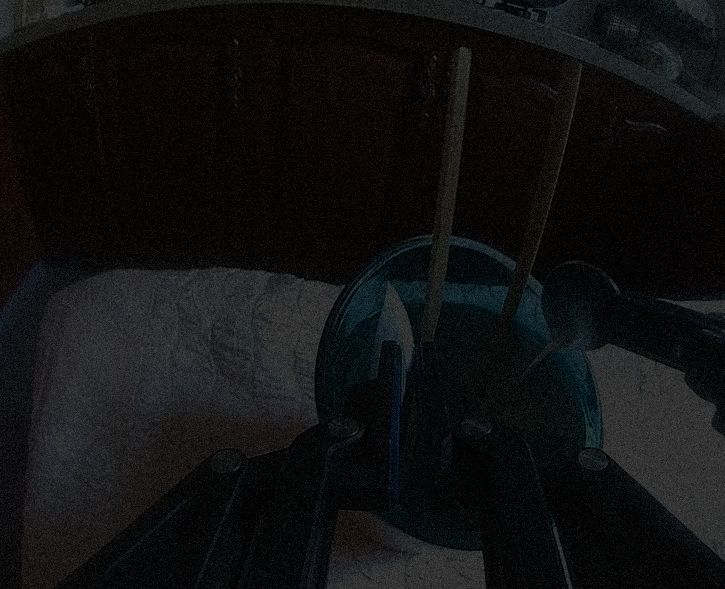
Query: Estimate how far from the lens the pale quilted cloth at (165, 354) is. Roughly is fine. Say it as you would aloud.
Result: twenty-two centimetres
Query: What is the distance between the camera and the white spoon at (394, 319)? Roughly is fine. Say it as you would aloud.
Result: thirteen centimetres
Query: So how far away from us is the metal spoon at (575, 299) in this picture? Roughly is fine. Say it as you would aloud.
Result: fourteen centimetres
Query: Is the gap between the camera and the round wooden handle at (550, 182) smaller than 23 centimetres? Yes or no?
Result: yes
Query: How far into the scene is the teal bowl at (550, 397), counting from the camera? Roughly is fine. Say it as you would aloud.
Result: fifteen centimetres
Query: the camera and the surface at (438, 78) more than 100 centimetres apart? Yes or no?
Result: no
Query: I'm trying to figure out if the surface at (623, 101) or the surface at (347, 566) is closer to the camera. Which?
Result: the surface at (347, 566)
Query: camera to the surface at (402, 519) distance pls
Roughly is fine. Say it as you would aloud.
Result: ten centimetres
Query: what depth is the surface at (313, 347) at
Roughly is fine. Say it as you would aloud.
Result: twenty-four centimetres
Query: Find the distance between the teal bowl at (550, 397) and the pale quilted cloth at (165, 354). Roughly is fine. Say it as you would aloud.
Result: twenty-two centimetres
